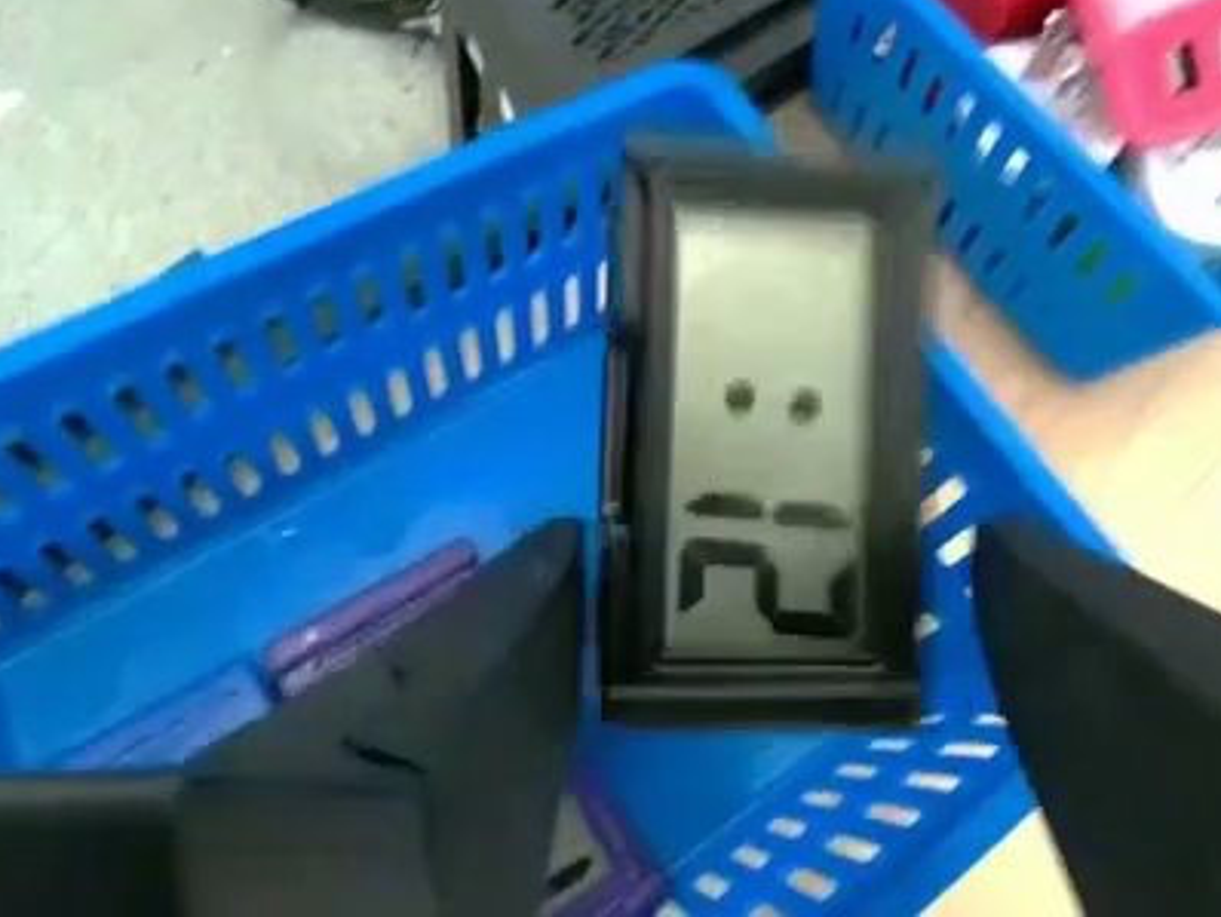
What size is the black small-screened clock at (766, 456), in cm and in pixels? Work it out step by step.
Real size ≈ 5.4 cm
Edges: (761, 721), (772, 157)
Size in pixels = √((772 - 761)² + (721 - 157)²) = 564 px
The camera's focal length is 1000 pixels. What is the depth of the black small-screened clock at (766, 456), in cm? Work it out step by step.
Depth = focal length · real size / size in pixels = 1000 · 5.4 / 564 = 9.6 cm
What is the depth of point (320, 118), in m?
1.225
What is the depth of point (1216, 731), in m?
0.064
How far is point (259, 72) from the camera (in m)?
1.239
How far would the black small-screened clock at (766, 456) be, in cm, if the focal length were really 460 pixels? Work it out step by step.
Depth = focal length · real size / size in pixels = 460 · 5.4 / 564 = 4.4 cm
